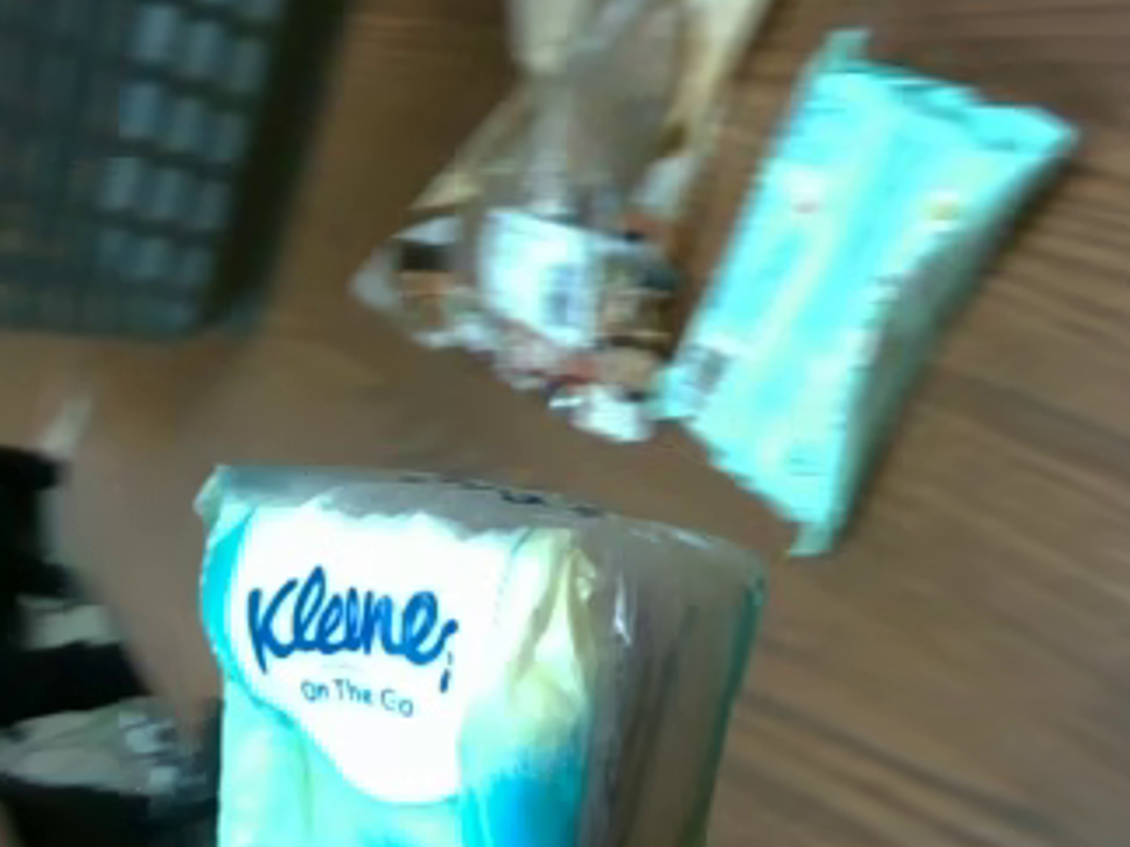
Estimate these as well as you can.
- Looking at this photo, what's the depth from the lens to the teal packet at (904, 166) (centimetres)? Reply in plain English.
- Maybe 28.5 cm.
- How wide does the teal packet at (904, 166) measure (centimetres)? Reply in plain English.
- Maybe 6.6 cm.
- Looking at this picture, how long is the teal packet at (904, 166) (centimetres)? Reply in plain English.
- Approximately 11.8 cm.
